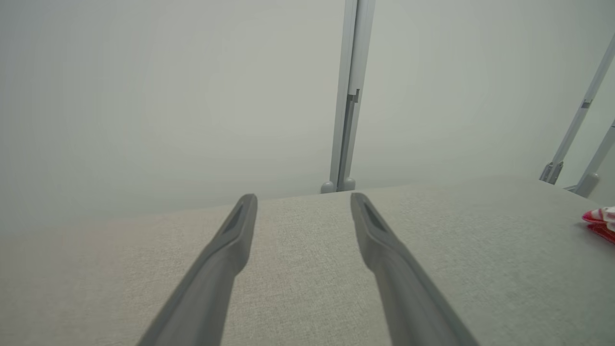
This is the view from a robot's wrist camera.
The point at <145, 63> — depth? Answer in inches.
Estimated at 19 in.
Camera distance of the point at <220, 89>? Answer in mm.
538 mm.
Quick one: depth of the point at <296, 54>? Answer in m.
Estimated at 0.55 m.
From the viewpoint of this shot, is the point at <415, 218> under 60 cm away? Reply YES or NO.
YES
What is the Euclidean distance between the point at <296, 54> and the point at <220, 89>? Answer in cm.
About 19 cm apart.
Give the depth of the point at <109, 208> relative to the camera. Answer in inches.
Approximately 23 in.
